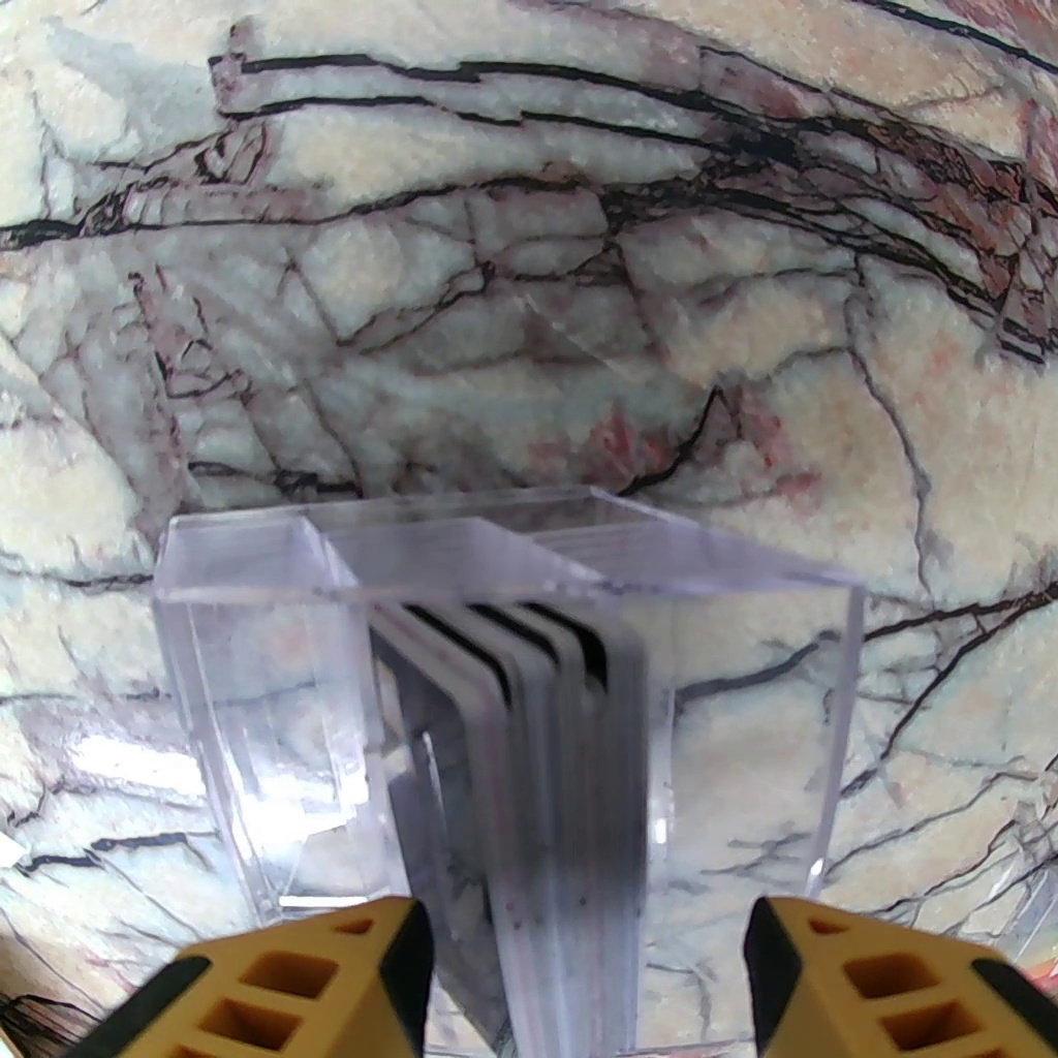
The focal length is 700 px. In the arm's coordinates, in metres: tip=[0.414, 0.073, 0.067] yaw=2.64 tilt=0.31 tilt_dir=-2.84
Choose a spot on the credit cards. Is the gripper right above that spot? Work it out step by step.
Credit cards: at (548, 744)
Spot straight below the gripper: (612, 876)
Offset right in the picture ≈ -0.009 m
Offset up in the picture ≈ 0.024 m
Picture right, in the arm's axes = (cos(yaw), sin(yaw)) = (cos(2.64), sin(2.64)) = (-0.877, 0.481)
Picture up, in the arm's axes = (-sin(yaw), cos(yaw)) = (-0.481, -0.877)
Move = offset right × picture right + offset up × picture up = -0.009 × (-0.877, 0.481) + 0.024 × (-0.481, -0.877) = (-0.004, -0.025) m
New position = tip + move = (0.414, 0.073) + (-0.004, -0.025) = (0.410, 0.048) m
Length of the move = √((-0.004)² + (-0.025)²) = 0.025 m
Lined up (within 0.02 m)? 0.025 ≥ 0.02, so no
